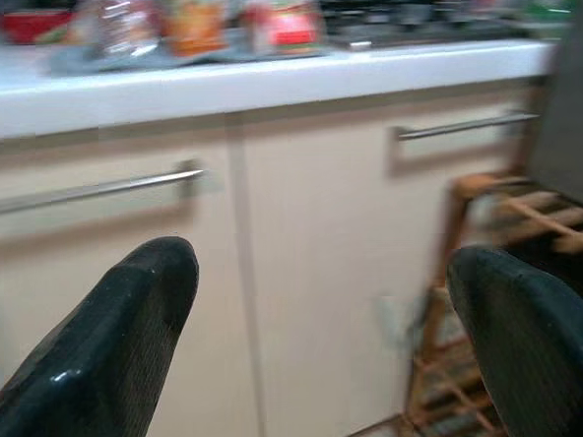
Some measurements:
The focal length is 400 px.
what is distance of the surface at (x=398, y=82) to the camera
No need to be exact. 42 cm
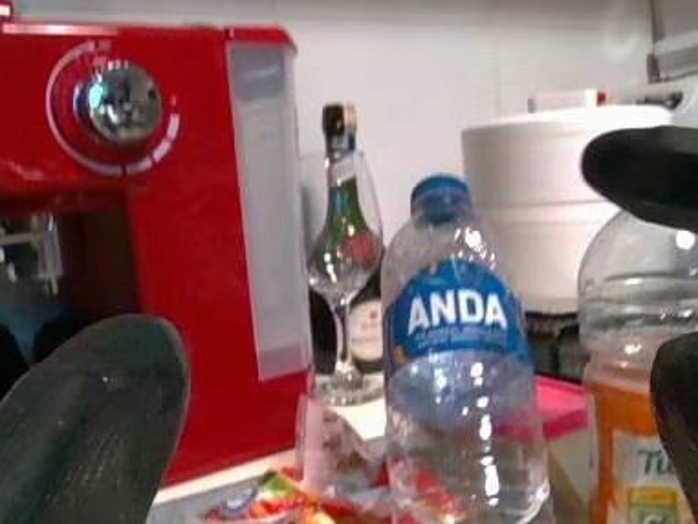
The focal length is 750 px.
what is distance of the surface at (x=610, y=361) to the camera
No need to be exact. 25 cm
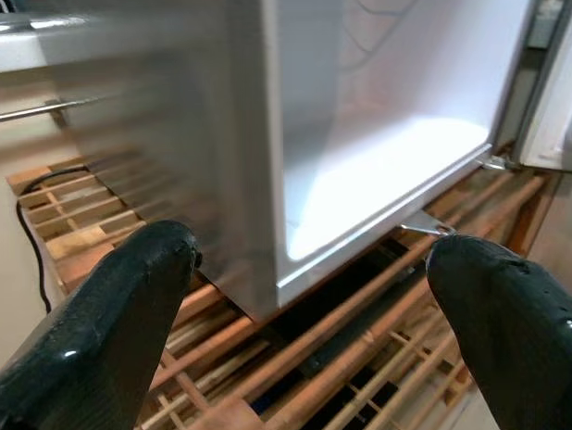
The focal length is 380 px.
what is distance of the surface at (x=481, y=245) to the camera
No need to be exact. 9 cm
